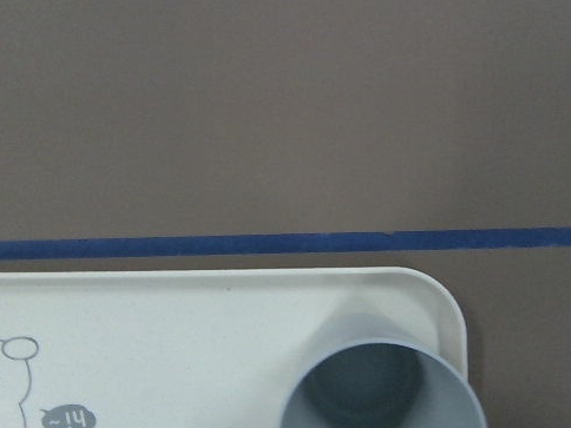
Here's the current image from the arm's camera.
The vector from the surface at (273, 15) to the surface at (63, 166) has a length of 133 millimetres.
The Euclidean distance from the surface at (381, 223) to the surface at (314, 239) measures 36 millimetres.
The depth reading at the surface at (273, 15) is 277 millimetres.
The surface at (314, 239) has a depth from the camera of 282 millimetres.
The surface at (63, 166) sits 286 millimetres from the camera.
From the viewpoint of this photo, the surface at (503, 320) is 280 millimetres away.
